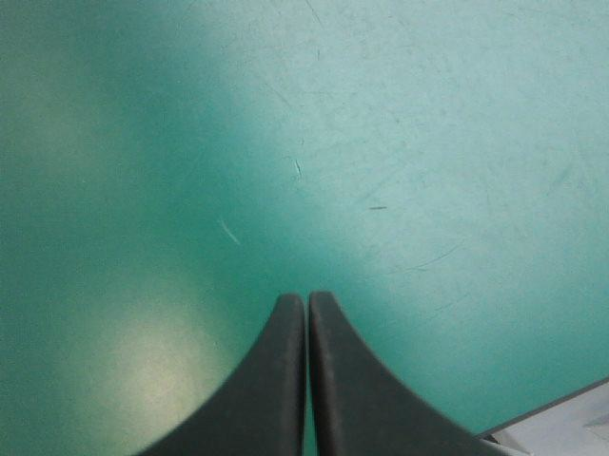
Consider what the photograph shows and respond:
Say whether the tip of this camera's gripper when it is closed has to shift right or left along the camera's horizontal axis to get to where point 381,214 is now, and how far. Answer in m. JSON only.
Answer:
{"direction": "right", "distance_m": 0.043}

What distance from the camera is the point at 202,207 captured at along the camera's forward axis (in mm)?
271

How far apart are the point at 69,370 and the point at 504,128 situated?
27.6cm

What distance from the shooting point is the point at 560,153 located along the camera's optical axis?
0.841ft

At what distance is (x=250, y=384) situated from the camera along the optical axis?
77 millimetres

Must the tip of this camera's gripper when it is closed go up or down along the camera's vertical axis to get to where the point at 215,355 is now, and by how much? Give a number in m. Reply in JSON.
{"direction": "down", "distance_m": 0.051}

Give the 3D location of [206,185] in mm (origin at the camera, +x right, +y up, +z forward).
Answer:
(-54, 11, 272)

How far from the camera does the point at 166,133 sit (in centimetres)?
27.9

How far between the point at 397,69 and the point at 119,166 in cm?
17.2

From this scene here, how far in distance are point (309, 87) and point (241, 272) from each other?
0.114m

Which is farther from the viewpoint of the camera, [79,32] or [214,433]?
[79,32]

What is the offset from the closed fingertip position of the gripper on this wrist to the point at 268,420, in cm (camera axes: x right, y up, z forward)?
(-0.6, 0.1, -5.4)

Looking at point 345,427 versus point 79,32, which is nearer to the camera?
point 345,427

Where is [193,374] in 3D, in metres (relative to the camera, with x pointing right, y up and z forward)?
(-0.058, -0.093, 0.258)

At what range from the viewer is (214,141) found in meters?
0.276

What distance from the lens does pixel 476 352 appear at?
0.246 m

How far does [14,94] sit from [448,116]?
259mm

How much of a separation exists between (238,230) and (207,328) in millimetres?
57

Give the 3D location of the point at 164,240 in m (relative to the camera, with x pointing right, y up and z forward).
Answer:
(-0.078, -0.021, 0.270)

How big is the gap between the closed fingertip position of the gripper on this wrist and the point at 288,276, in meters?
0.141

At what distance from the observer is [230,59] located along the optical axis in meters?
0.281

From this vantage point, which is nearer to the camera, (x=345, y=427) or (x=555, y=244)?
(x=345, y=427)

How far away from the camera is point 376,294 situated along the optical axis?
25.5cm

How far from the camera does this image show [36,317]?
0.271m

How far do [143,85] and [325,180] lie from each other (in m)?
0.125
